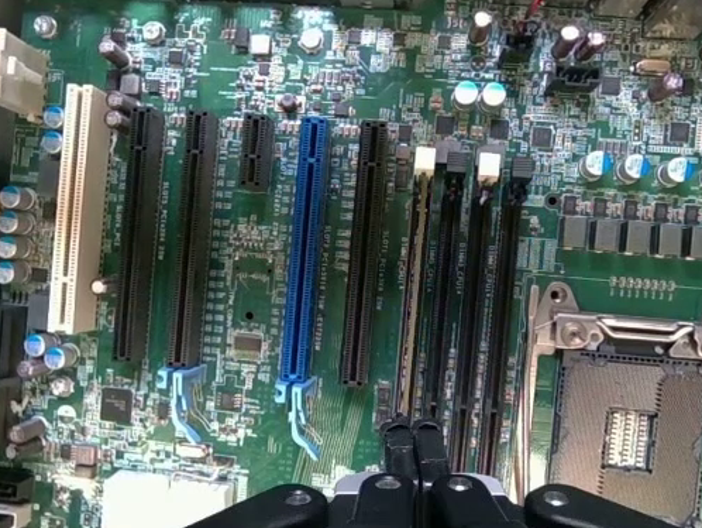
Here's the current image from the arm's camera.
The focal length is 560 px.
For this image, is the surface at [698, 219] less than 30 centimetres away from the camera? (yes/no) Yes
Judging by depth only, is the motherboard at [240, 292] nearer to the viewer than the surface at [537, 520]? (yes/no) No
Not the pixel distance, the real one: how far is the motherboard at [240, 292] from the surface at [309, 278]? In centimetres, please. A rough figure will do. 3 centimetres
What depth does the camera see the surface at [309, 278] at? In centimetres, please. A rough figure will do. 19 centimetres
